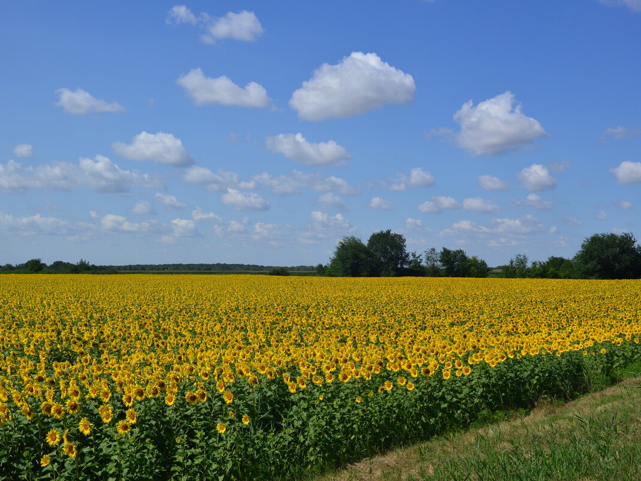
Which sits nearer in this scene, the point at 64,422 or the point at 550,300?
the point at 64,422

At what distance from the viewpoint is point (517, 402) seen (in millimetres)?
9527

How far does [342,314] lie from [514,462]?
497 inches

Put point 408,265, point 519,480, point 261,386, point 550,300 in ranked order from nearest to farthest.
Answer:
point 519,480 → point 261,386 → point 550,300 → point 408,265

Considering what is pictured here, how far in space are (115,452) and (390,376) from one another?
4442 millimetres

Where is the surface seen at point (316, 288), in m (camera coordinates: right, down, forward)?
(-0.24, 3.09, 33.64)

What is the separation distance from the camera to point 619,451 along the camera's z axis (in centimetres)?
565

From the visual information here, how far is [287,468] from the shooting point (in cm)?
661

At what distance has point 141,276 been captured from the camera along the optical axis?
55719mm

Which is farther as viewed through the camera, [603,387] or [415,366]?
[603,387]

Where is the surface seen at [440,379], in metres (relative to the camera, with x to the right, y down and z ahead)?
(1.99, 2.31, 8.65)

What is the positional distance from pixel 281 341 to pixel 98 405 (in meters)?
6.63

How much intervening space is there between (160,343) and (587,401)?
360 inches

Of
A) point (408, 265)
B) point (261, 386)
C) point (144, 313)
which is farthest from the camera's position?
point (408, 265)

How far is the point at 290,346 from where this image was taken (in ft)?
34.2

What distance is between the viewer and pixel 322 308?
21611 mm

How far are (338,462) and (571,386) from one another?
603 centimetres

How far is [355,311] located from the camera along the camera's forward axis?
19.5m

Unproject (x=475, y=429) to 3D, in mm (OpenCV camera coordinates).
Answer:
(2437, 2967, 8169)

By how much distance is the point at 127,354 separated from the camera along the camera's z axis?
460 inches

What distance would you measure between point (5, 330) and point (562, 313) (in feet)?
59.7

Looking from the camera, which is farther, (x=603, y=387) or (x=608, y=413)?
(x=603, y=387)

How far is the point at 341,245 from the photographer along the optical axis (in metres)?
78.0
